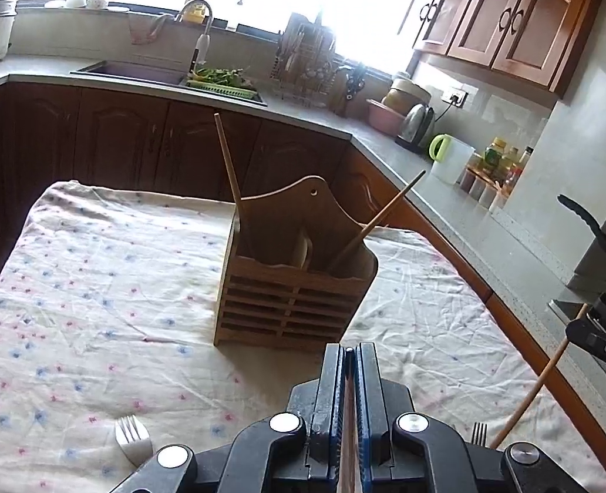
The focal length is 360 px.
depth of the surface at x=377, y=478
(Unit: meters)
Maybe 0.060 meters.
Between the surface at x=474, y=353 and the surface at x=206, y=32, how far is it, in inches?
That's roughly 64.1 inches.
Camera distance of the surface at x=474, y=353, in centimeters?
Estimated at 50.3 centimeters.
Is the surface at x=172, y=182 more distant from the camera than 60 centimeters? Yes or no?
Yes.
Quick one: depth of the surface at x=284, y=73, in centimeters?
Somewhere near 156.5 centimeters.
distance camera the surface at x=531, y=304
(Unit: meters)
The surface at x=531, y=304 sits about 0.599 meters away.
